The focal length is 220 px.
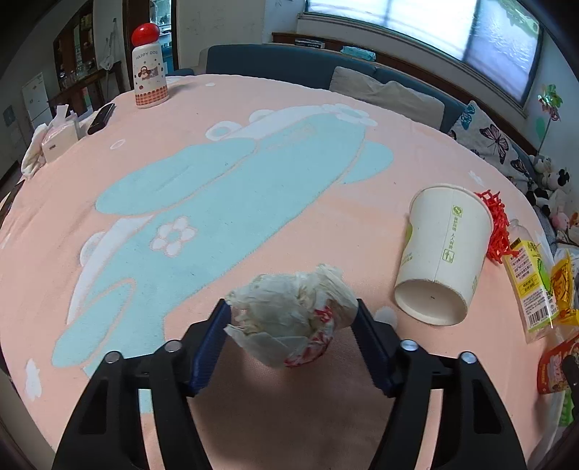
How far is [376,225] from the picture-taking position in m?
0.180

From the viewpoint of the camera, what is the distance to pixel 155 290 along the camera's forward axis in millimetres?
130

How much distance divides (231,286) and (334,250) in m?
0.077

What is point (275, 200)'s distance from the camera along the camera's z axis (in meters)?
0.187

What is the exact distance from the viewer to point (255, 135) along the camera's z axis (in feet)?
0.824

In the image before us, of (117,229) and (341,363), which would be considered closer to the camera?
(341,363)

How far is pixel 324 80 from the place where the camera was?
2.980 ft

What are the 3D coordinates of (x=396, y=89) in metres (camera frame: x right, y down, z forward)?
(0.503, -0.732, 0.760)

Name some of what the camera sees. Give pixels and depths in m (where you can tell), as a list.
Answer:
- white paper cup (443, 253): 0.104 m
- pink tablecloth (253, 163): 0.216 m
- crumpled white paper wad (290, 314): 0.091 m
- clear bottle (532, 282)
- red-capped bottle (149, 69)

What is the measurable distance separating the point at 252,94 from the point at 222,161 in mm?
236

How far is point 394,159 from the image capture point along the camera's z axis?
250 mm

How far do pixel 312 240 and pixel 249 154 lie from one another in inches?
4.98

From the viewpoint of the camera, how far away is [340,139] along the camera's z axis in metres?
0.261

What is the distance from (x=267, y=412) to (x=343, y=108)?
433 mm

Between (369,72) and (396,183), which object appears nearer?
(396,183)

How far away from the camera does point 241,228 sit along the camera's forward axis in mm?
168

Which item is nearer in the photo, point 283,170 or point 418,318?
point 418,318

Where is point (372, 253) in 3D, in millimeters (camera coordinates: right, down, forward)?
(64, 6, 162)
